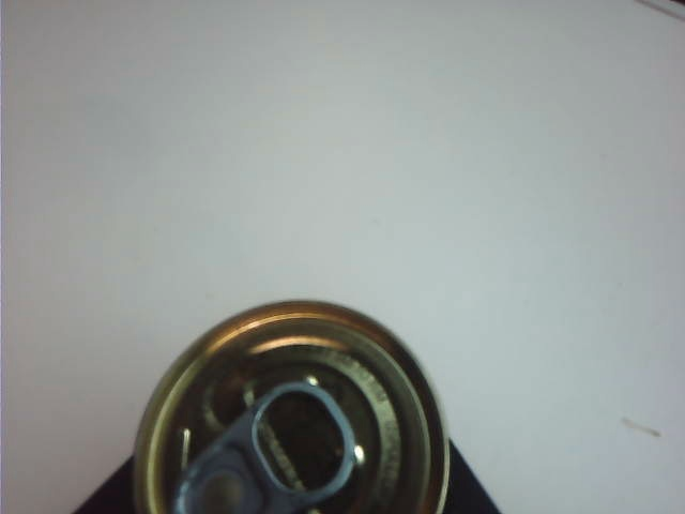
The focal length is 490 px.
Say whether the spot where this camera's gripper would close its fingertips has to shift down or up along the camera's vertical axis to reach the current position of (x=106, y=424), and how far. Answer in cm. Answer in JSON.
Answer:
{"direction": "down", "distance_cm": 2.7}

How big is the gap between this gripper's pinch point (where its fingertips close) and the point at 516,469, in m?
0.110

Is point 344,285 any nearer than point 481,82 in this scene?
Yes

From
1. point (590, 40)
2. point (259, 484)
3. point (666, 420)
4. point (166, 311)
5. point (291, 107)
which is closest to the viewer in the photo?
point (259, 484)

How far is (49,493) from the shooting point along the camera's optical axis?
0.175m

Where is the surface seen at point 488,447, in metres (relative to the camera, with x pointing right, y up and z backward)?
(0.051, -0.070, -0.178)

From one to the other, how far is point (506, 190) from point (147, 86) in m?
0.218

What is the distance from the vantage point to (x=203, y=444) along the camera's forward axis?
0.086 metres

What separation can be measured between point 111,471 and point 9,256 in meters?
0.121

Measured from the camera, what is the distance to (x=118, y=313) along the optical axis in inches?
8.37

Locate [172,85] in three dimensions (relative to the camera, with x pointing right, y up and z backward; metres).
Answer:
(-0.106, 0.103, -0.294)

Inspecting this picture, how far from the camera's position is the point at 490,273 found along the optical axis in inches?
8.52

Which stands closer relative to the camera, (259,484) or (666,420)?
(259,484)

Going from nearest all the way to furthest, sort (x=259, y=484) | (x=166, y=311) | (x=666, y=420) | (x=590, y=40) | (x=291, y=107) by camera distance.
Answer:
(x=259, y=484) → (x=666, y=420) → (x=166, y=311) → (x=291, y=107) → (x=590, y=40)

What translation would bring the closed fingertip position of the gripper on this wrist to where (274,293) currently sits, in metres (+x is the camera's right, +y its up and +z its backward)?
(-0.024, 0.020, -0.119)

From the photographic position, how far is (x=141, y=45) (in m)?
0.317

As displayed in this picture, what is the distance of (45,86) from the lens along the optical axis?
29.9cm

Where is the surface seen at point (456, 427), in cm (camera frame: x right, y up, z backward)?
(4.0, -6.4, -18.2)

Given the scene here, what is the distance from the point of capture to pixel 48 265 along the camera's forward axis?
0.747ft

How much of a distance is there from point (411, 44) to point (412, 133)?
0.258 feet

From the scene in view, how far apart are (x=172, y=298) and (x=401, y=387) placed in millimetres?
155

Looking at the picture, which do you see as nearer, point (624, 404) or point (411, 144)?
point (624, 404)

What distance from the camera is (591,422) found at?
0.181m

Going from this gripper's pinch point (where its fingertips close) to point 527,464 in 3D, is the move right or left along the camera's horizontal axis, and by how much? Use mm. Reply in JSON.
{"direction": "right", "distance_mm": 72}

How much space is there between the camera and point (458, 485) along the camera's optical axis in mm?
81

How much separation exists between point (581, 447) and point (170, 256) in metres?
0.188
